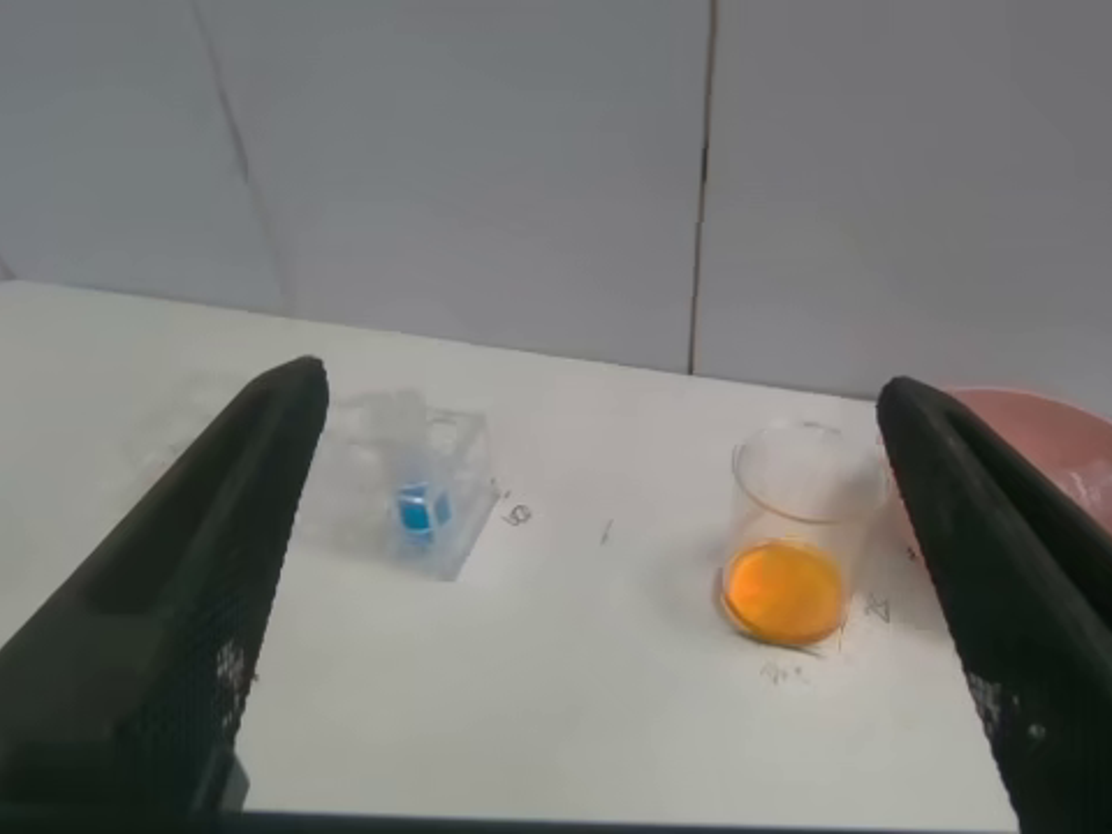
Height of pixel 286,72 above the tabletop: 24.3 cm
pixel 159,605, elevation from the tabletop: 31.8 cm
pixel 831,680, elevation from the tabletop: 0.0 cm
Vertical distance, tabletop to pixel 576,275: 8.7 cm
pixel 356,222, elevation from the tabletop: 11.9 cm
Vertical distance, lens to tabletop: 37.7 cm
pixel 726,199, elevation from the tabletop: 15.8 cm
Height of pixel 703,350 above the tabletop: 2.8 cm
